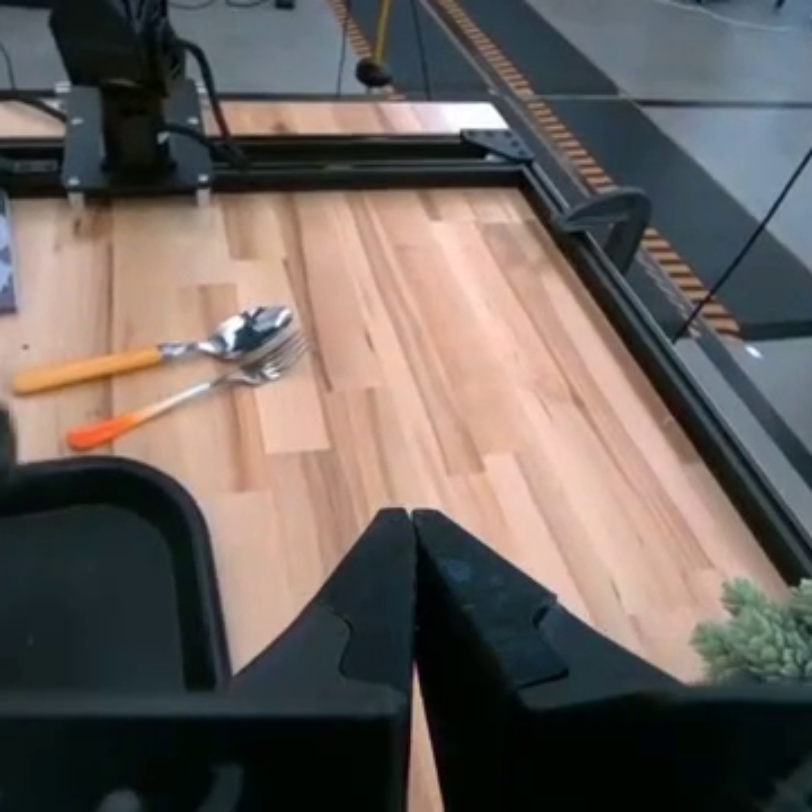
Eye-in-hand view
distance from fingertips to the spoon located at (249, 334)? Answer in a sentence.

The spoon located at (249, 334) sits 42.0cm from the gripper's fingertips.

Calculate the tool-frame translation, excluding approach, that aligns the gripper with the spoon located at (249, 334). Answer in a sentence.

The sideways and vertical offset from the gripper's axis to the spoon located at (249, 334) is 8.0cm to the left and 7.6cm down.

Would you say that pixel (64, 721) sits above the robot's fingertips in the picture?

No.

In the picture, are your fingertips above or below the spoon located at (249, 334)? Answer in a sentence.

The fingertips appear below the spoon located at (249, 334) in the picture.

